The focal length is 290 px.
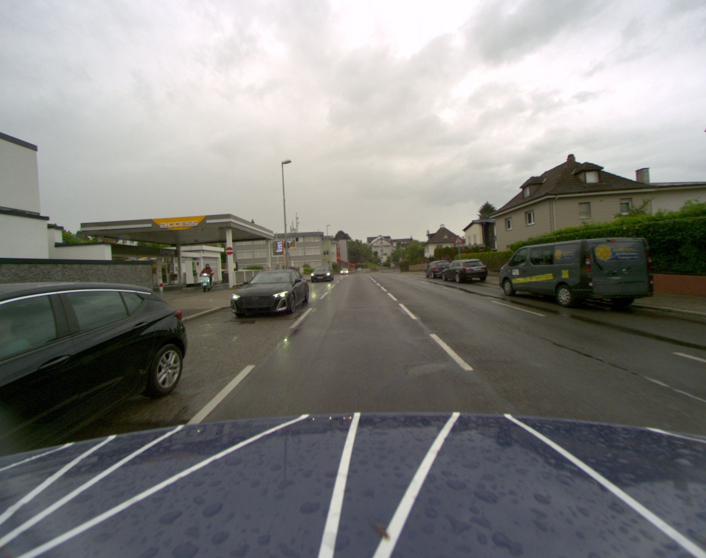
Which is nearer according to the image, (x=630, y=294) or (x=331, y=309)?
(x=630, y=294)

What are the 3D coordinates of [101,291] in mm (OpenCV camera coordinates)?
(-8710, 405, 10339)

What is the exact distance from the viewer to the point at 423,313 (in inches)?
364

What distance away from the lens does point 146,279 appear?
12.5 meters

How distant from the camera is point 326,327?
25.6 ft

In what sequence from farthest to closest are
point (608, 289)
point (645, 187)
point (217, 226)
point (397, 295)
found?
point (645, 187), point (217, 226), point (397, 295), point (608, 289)

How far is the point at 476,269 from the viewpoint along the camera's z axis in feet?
58.6

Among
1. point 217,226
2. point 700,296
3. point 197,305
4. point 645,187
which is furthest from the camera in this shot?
point 645,187

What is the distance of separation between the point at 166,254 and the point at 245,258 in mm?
41613

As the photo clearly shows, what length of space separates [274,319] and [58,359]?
672 centimetres

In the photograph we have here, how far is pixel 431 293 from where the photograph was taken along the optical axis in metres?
14.6

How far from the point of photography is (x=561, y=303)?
8.65 m

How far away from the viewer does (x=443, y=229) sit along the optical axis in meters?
68.0

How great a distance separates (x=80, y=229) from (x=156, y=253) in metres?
6.87

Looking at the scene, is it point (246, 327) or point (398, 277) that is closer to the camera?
point (246, 327)

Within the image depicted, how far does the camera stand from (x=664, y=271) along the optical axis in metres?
9.55

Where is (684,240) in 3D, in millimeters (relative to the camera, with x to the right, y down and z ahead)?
(9848, -1152, 8498)

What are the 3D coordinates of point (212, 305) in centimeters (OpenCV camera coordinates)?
(-612, 112, 1295)

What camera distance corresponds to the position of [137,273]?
39.2 feet

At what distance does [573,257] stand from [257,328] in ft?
29.4

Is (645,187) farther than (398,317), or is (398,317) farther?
(645,187)

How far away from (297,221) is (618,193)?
63498 millimetres

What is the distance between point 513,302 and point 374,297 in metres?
5.87
